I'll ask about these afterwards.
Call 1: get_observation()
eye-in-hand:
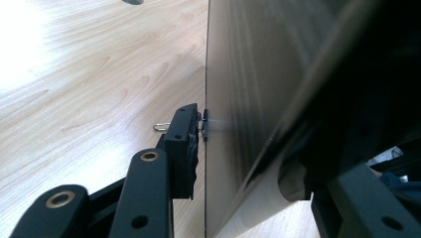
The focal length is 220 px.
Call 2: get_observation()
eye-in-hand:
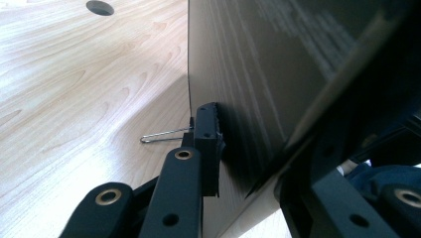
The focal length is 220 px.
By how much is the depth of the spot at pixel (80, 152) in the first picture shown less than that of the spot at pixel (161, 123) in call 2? 0.073 m
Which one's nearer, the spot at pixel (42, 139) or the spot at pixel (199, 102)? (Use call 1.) The spot at pixel (42, 139)
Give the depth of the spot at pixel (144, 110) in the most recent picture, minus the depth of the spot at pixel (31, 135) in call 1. 0.083 m
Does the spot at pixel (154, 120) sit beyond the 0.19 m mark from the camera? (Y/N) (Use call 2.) Y
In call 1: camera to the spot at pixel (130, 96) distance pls 0.309 m
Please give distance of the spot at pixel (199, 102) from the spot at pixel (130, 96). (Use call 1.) 0.105 m
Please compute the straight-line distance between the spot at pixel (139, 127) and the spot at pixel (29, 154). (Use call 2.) 0.121 m
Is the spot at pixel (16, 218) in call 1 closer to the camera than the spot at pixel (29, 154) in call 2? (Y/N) Y
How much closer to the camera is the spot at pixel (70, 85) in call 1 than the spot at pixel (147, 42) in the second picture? 0.130 m
